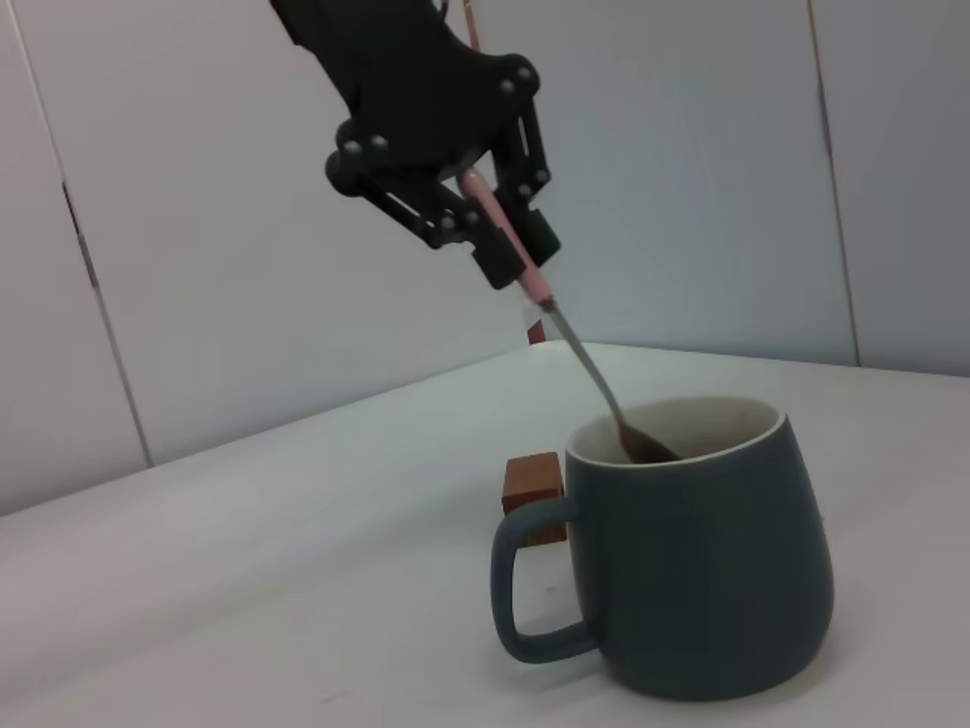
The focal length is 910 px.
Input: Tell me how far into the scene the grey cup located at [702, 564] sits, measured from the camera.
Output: 303 mm
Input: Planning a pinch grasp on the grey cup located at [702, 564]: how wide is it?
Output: 117 mm
